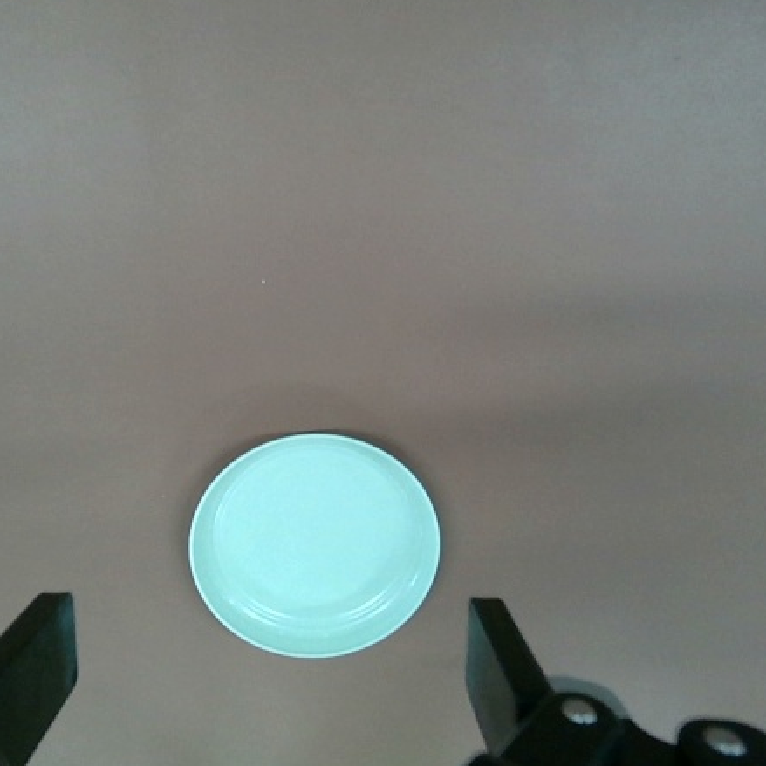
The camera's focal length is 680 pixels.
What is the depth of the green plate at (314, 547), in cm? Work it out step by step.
Physical size ≈ 19.9 cm
Edges: (189, 546), (440, 546)
Size in the image = 440 − 189 = 251 px
Distance = focal length × physical size ÷ size in the image = 680 × 19.9 ÷ 251 = 53.9 cm
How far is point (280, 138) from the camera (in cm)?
47.3
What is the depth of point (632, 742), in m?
0.102
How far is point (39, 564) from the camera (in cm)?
55.6
